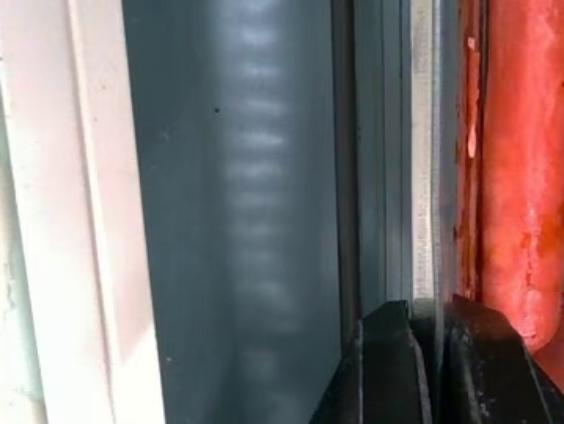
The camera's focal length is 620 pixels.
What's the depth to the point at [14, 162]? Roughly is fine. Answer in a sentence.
The camera depth at the point at [14, 162] is 0.09 m.
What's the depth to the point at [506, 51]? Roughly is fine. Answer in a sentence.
The camera depth at the point at [506, 51] is 0.10 m.
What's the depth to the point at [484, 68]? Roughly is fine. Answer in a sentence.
The camera depth at the point at [484, 68] is 0.10 m.
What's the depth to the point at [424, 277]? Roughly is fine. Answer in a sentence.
The camera depth at the point at [424, 277] is 0.08 m.
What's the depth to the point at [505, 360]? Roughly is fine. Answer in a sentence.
The camera depth at the point at [505, 360] is 0.07 m.
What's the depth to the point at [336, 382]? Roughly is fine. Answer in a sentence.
The camera depth at the point at [336, 382] is 0.07 m.
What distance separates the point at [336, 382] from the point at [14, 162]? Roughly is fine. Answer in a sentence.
A string stretched from the point at [336, 382] to the point at [14, 162] would measure 0.05 m.
